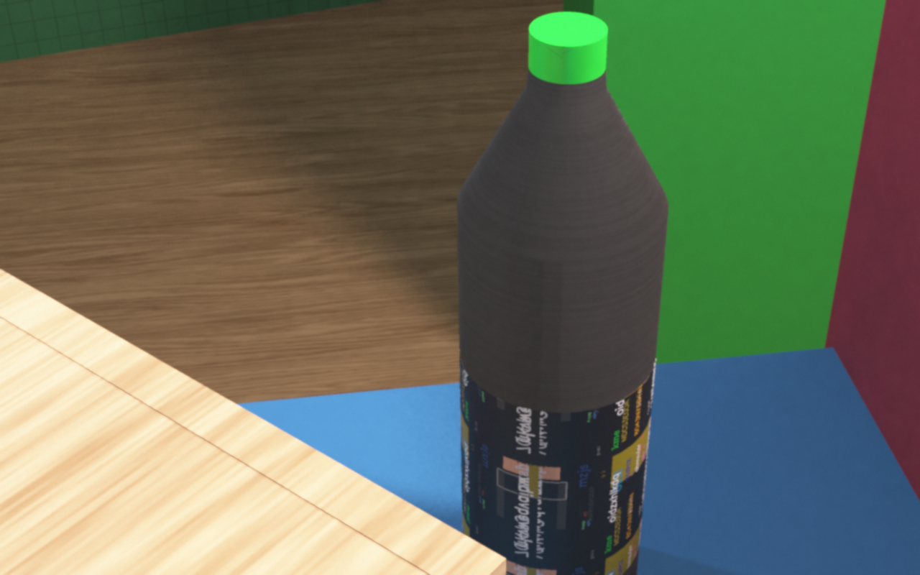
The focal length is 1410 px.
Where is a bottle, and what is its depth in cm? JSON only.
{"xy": [559, 318], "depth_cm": 56.7}
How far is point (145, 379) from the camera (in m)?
0.451
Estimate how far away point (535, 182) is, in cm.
54.9
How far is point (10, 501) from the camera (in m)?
0.408
